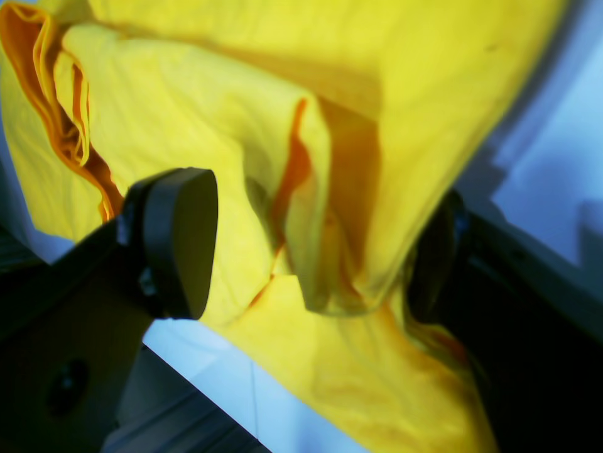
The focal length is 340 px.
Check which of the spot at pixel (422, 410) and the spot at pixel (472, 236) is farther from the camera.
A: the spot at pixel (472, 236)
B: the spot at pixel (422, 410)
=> B
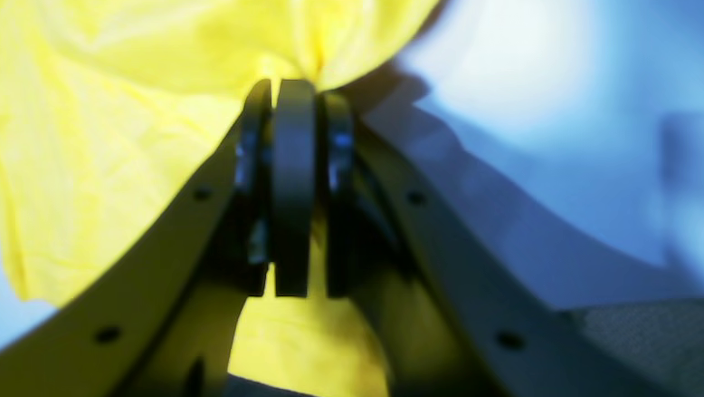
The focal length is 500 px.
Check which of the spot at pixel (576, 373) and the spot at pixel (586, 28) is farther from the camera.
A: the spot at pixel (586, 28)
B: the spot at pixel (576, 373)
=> A
